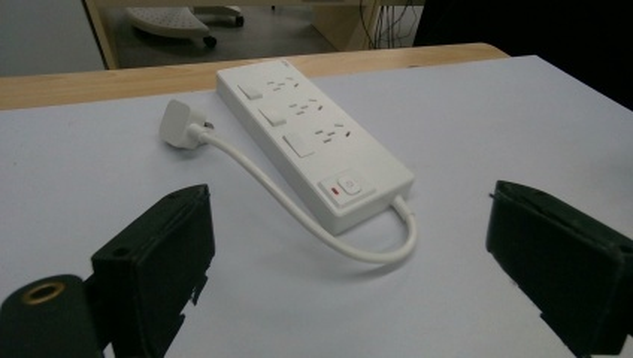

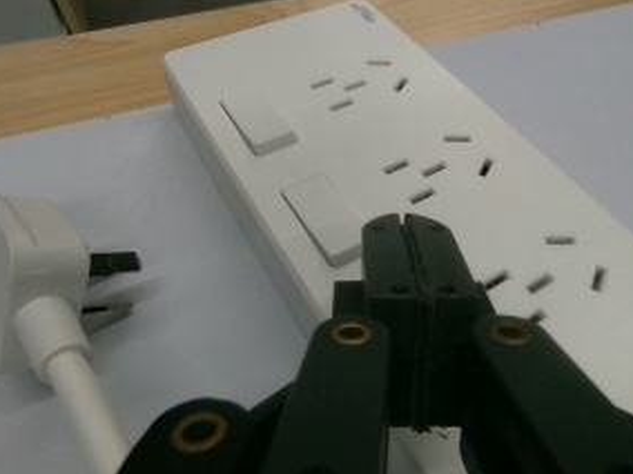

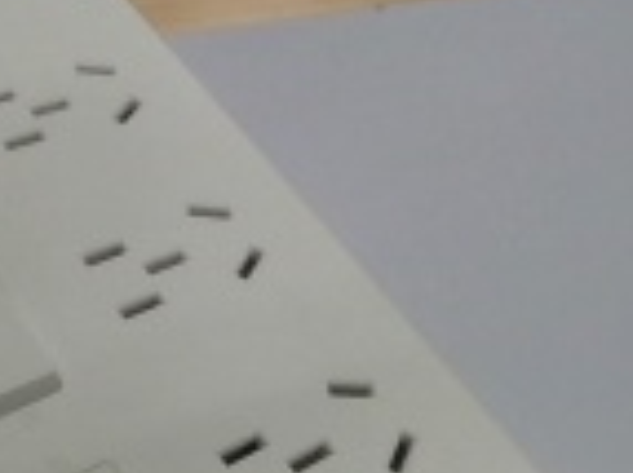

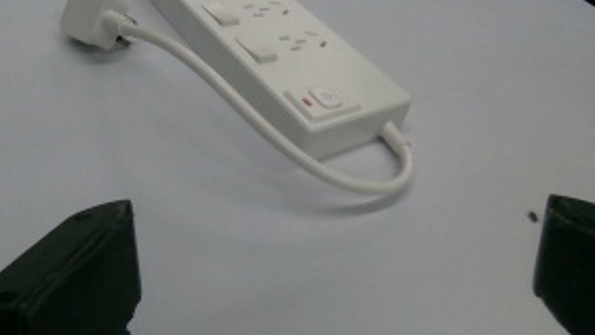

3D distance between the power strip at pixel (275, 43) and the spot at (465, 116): 14.8 centimetres
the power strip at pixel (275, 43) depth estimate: 29.8 centimetres
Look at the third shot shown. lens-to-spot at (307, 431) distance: 15.8 centimetres
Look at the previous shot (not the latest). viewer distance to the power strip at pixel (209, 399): 15.6 centimetres
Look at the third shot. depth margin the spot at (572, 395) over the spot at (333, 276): 3.1 centimetres
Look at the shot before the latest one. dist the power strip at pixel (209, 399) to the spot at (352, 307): 3.5 centimetres
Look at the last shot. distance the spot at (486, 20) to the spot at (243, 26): 29.9 centimetres
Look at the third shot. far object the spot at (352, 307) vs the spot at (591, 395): the spot at (591, 395)
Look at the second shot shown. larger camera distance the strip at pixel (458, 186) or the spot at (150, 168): the spot at (150, 168)
